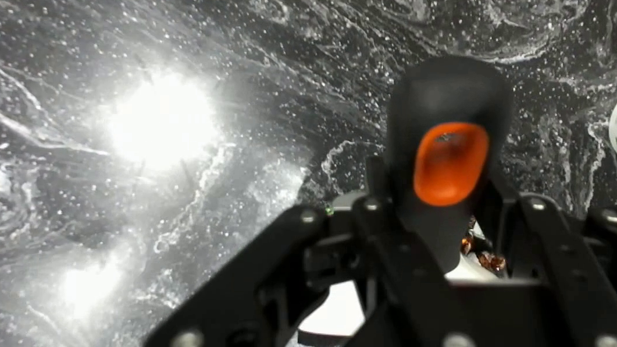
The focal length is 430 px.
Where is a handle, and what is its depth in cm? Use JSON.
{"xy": [450, 104], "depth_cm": 12.2}
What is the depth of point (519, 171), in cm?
31.5
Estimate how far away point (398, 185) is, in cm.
14.7
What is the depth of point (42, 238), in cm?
29.7
